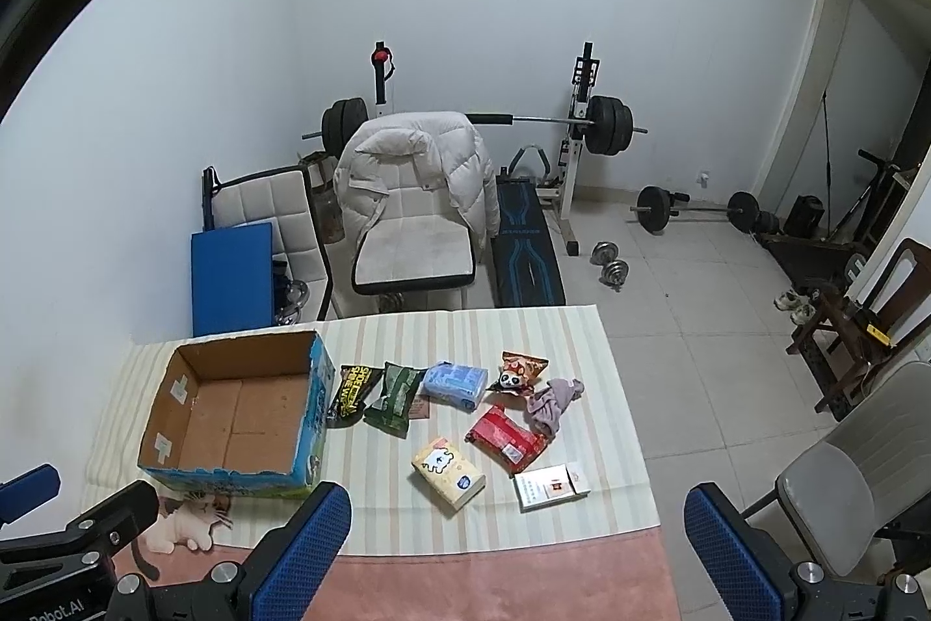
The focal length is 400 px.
**Question:** Which of the cat plush or the blue tissue pack near column 456, row 383 sits with a smaller gap to the image's lower border?
A) the blue tissue pack B) the cat plush
**Answer:** B)

**Question:** Poking the cat plush so it moves away from the image's vertical centre line: left or right side?
A) right B) left
**Answer:** A)

**Question:** Which of the blue tissue pack near column 456, row 383 or the cat plush does not have the other one to its left, from the camera's view?
A) the cat plush B) the blue tissue pack
**Answer:** A)

**Question:** If you were aiming the camera, would you swing it left or right to put the open cardboard box near column 238, row 414 dead centre?
A) right B) left
**Answer:** B)

